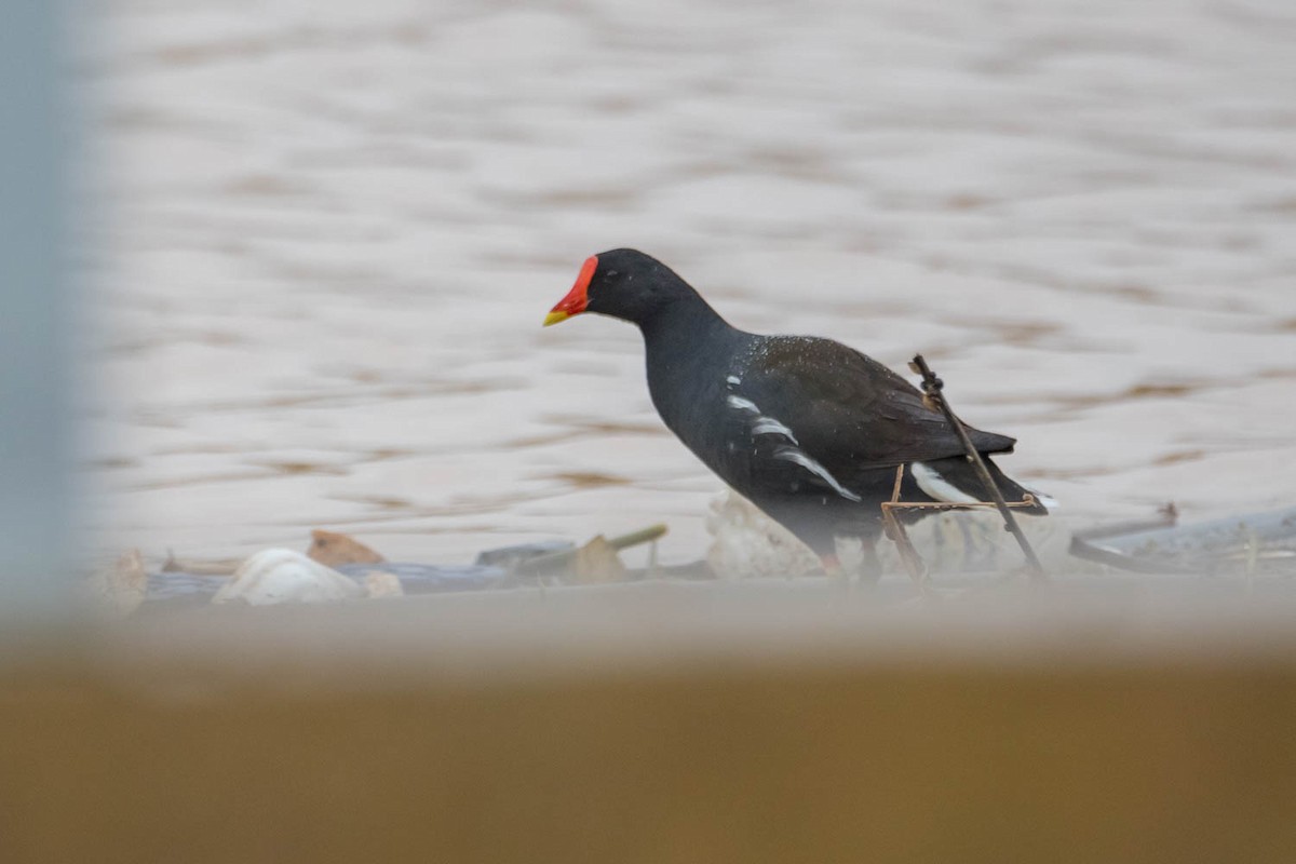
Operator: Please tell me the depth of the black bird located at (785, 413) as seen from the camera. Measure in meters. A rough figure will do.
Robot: 1.33 meters
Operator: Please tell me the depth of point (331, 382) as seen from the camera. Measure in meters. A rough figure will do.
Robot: 1.64 meters
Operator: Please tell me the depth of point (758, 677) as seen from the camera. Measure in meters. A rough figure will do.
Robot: 0.70 meters
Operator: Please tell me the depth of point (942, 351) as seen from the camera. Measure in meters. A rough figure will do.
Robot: 1.60 meters
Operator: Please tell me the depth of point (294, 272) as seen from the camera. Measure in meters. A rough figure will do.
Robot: 1.65 meters
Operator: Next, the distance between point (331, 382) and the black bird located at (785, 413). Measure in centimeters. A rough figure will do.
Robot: 45 centimeters
